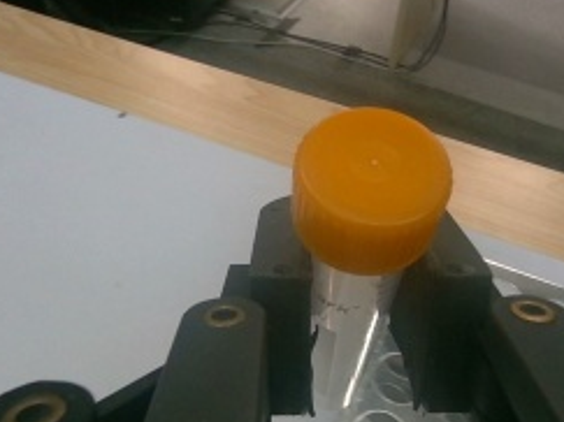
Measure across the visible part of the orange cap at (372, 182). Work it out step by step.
Actual span ≈ 2.1 cm
Edge pixels: (372, 110), (372, 272)
Span in pixels = 272 − 110 = 162 px
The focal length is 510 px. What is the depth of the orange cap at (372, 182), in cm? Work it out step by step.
Distance = focal length × actual span ÷ span in pixels = 510 × 2.1 ÷ 162 = 6.6 cm
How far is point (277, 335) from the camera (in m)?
0.07
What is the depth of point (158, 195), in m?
0.32
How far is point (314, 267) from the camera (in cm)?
7.4
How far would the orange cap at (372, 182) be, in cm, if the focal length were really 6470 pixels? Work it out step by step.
Distance = focal length × actual span ÷ span in pixels = 6470 × 2.1 ÷ 162 = 83.9 cm
